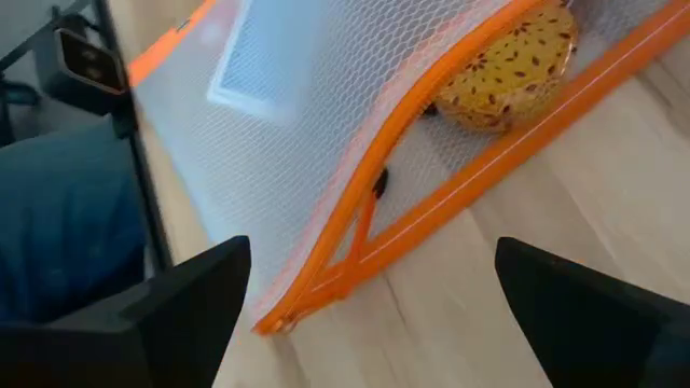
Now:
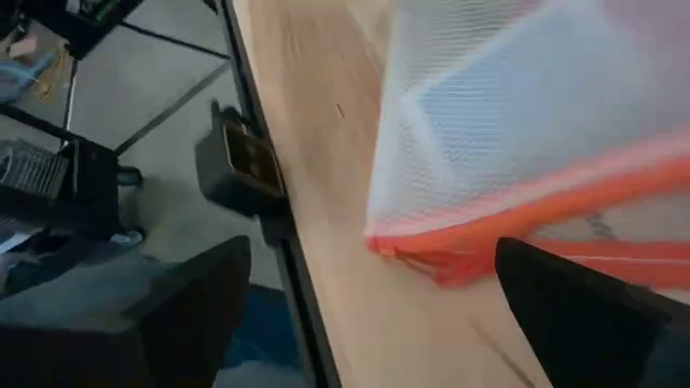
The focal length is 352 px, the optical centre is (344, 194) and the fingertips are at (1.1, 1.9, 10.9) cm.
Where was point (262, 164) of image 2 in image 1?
[101, 68]
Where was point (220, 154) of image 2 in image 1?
[55, 57]
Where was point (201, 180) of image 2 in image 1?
[41, 80]
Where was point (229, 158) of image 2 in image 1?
[62, 60]
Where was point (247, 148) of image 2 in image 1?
[84, 53]
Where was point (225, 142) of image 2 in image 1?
[58, 45]
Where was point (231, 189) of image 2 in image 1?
[68, 88]
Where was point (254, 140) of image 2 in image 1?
[98, 48]
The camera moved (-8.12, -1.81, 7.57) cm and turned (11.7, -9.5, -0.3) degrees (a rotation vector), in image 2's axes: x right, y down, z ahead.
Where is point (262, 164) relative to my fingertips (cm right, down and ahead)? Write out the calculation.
Match in image 1: (101, 68)
Lens distortion: small
Corrected for the turn = (101, 68) rotated by (-11.7, 9.5, 0.3) degrees = (188, 151)
Disparity in x = 188 − 262 = -74 px
Pixels from centre = 188 − 344 = -156 px
Depth = (focal length × move right − pixels from centre × move ahead) / disparity = (352 × (-8.12) − (-156) × 7.57) / (-74) = (-2858.24 − (-1180.92)) / (-74) = -1677.32 / (-74) = 22.7 cm
Right of the camera = (x − centre x) × depth / focal length = (262 − 344) × 22.7 / 352 = -5.3 cm
Down from the camera = (y − centre y) × depth / focal length = (164 − 194) × 22.7 / 352 = -1.9 cm
Offset = (right, down, depth) − fingertips = (-5.3, -1.9, 22.7) − (1.1, 1.9, 10.9) = (-6.4, -3.8, 11.8) cm
If I closed now, would that point be between the fingertips? no
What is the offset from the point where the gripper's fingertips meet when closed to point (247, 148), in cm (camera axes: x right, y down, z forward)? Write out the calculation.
Match in image 1: (84, 53)
Lens distortion: small
Corrected for the turn = (84, 53) rotated by (-11.7, 9.5, 0.3) degrees = (176, 139)
Disparity in x = 176 − 247 = -71 px
Pixels from centre = 176 − 344 = -168 px
Depth = (focal length × move right − pixels from centre × move ahead) / disparity = (352 × (-8.12) − (-168) × 7.57) / (-71) = (-2858.24 − (-1271.76)) / (-71) = -1586.48 / (-71) = 22.3 cm
Right of the camera = (x − centre x) × depth / focal length = (247 − 344) × 22.3 / 352 = -6.1 cm
Down from the camera = (y − centre y) × depth / focal length = (148 − 194) × 22.3 / 352 = -2.9 cm
Offset = (right, down, depth) − fingertips = (-6.1, -2.9, 22.3) − (1.1, 1.9, 10.9) = (-7.2, -4.8, 11.4) cm
If I closed now, would that point be between the fingertips? no
